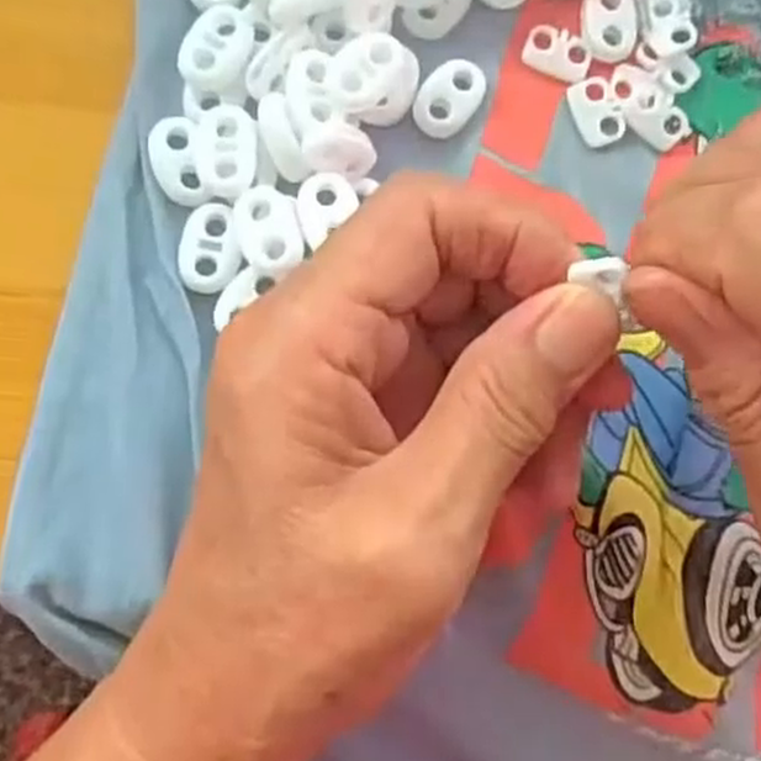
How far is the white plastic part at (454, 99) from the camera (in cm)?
25.3
